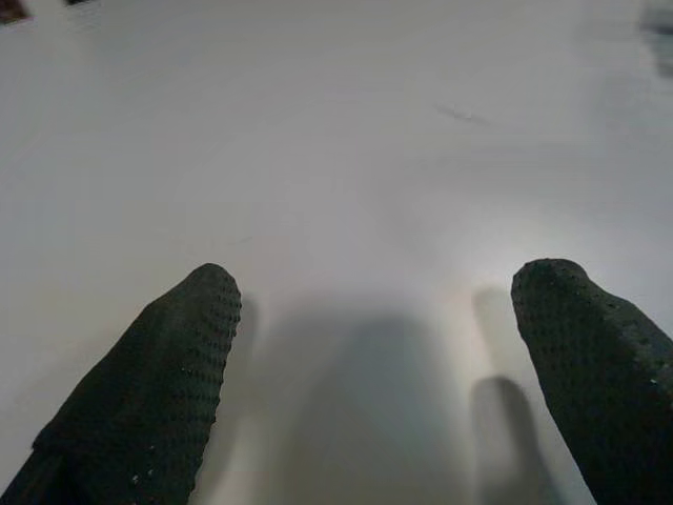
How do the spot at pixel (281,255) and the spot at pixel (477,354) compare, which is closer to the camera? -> the spot at pixel (477,354)
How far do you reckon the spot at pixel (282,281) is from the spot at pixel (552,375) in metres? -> 0.077 m
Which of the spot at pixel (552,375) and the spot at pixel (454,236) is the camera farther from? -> the spot at pixel (454,236)
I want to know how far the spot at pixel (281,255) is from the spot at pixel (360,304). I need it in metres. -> 0.032 m
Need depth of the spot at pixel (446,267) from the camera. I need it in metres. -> 0.130 m
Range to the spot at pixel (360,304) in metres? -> 0.123 m
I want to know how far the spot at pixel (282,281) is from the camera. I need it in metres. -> 0.131 m
